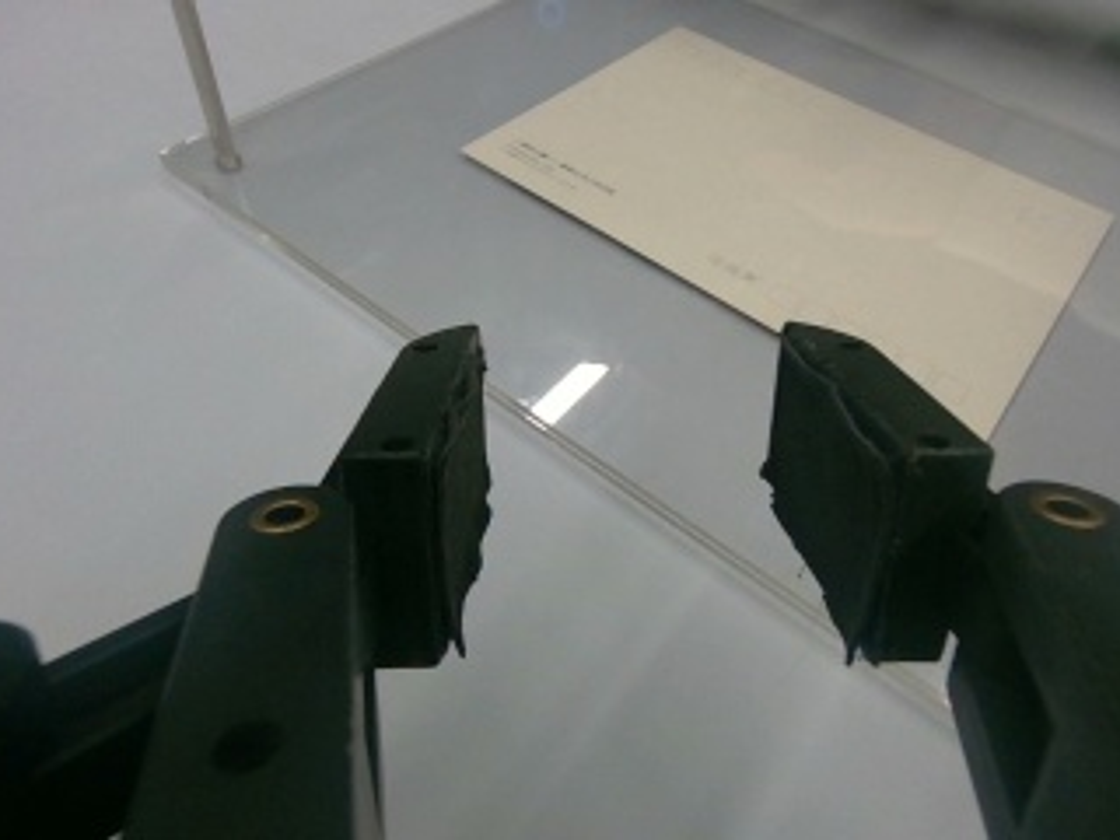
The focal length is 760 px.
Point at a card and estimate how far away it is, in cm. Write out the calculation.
Pixel: (803, 173)
Edges: (572, 88), (1051, 327)
Size in the image = sqrt((1051 - 572)^2 + (327 - 88)^2) = 535 px
Physical size: about 18.6 cm
Distance from the camera = focal length * physical size / size in the image = 760 * 18.6 / 535 = 26.4 cm
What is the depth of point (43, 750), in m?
0.059
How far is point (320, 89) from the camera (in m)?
0.278
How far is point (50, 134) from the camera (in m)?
0.248
